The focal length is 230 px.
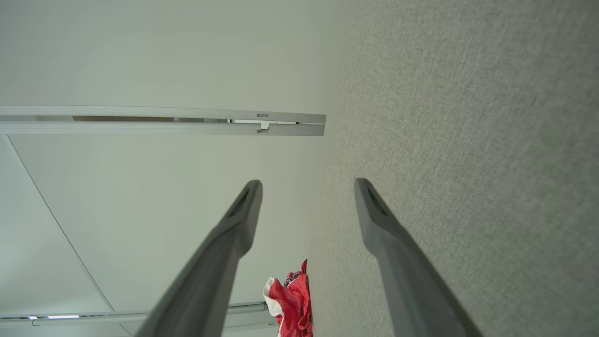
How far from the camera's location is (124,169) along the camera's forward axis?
763 millimetres

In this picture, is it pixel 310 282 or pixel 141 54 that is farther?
pixel 141 54

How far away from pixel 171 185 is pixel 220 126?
292mm

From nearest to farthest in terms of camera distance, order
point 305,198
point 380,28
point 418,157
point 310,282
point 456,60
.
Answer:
point 456,60
point 418,157
point 380,28
point 310,282
point 305,198

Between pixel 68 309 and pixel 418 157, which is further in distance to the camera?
pixel 68 309

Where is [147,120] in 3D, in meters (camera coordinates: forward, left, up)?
(0.699, 0.469, 0.147)

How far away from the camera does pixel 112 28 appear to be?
0.57m

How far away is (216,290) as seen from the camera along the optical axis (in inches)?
2.51

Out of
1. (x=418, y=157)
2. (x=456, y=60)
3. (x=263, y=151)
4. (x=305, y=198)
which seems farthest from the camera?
(x=305, y=198)

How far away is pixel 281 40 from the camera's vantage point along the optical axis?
2.074ft

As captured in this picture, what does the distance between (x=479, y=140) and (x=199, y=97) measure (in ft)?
2.33

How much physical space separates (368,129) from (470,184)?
124 mm

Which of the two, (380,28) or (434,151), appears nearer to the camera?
(434,151)

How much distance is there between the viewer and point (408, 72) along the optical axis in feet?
0.59

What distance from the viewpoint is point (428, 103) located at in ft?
0.53

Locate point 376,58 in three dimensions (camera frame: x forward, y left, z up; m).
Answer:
(0.226, -0.076, 0.108)

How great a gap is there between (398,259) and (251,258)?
3.554ft

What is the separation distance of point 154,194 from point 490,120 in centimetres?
95.1

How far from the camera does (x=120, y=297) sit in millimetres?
1078

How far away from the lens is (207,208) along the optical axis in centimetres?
88.5

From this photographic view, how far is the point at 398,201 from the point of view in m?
0.19

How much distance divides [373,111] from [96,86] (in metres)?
0.78

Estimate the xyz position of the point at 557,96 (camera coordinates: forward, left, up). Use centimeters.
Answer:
(9.1, -10.6, 3.0)
